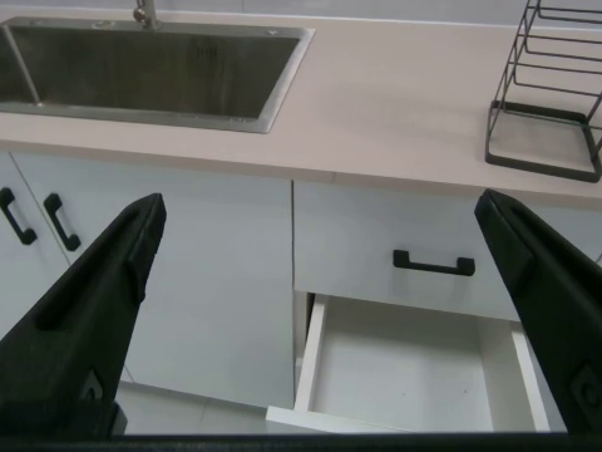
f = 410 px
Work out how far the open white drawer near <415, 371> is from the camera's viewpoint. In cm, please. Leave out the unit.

72.3

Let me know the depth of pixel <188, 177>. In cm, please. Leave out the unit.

51.6

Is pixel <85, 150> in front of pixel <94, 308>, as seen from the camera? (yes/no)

No

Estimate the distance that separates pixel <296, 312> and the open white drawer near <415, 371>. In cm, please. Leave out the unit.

24.5

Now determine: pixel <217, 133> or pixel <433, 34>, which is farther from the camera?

pixel <433, 34>

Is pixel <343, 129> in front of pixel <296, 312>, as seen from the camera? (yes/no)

Yes

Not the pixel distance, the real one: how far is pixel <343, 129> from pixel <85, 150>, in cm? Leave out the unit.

32.0

